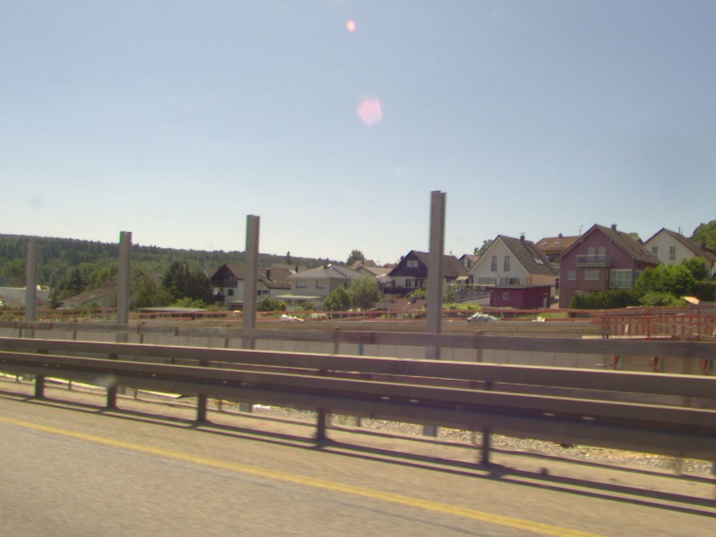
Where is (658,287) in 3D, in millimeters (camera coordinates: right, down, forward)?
(32417, 1963, 62888)

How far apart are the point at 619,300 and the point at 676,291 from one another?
456 inches

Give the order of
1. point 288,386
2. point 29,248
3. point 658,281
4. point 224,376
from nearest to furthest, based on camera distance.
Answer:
point 288,386, point 224,376, point 29,248, point 658,281

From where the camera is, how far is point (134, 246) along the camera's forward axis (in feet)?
58.4

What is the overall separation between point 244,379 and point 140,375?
6.59 feet

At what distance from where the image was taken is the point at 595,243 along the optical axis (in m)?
75.7

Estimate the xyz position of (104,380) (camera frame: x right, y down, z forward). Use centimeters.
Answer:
(-349, 150, 868)

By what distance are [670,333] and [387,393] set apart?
26.3m

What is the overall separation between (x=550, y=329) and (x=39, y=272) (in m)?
23.6

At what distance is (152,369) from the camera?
802 cm

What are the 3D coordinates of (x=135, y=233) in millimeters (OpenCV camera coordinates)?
(-6217, -930, 17725)

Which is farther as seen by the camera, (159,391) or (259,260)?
(259,260)

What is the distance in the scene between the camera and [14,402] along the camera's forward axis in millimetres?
9449

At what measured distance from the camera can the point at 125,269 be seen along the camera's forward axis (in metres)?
17.5

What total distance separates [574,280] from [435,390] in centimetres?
7703

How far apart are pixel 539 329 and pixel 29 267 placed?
23.7 m

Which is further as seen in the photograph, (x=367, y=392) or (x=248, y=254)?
(x=248, y=254)

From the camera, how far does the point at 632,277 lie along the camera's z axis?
72105 mm

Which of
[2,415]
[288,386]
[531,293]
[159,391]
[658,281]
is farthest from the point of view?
[531,293]

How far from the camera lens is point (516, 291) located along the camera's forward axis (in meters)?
69.7

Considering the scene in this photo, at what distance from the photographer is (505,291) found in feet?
232

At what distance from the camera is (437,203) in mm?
11530
